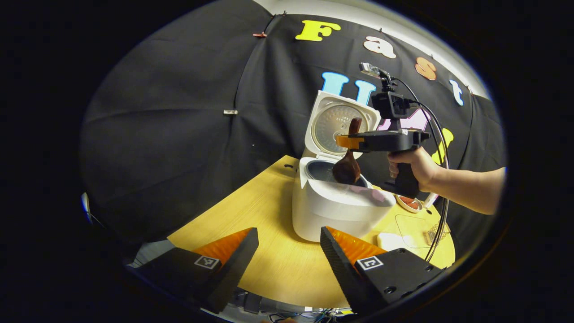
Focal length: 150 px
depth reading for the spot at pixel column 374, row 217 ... 27 cm
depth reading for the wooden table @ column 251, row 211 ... 41 cm
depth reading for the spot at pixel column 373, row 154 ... 79 cm
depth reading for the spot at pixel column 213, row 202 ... 97 cm
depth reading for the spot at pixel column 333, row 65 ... 67 cm
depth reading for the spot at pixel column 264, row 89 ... 82 cm
